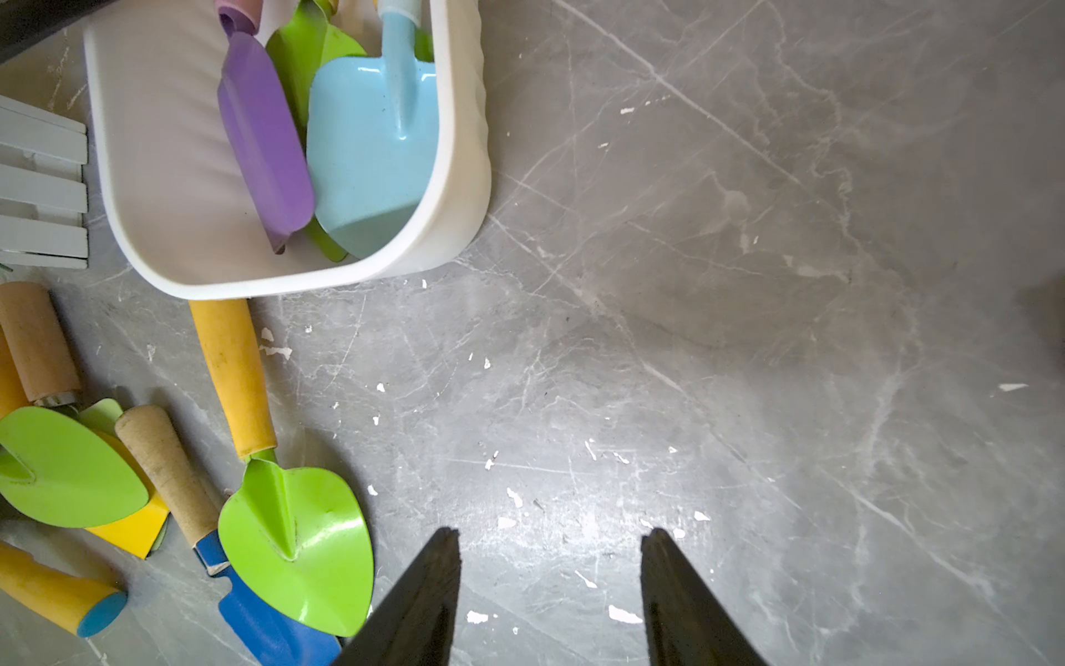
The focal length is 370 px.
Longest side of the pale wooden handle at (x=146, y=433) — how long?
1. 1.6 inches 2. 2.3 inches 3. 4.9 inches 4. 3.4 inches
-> 4
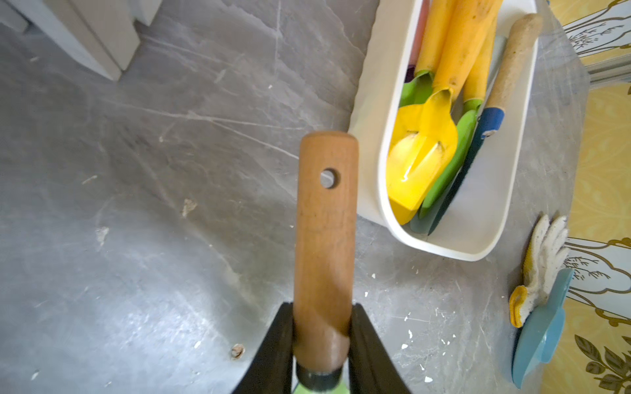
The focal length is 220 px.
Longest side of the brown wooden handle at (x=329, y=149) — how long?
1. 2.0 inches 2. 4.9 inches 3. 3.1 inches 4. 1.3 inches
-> 3
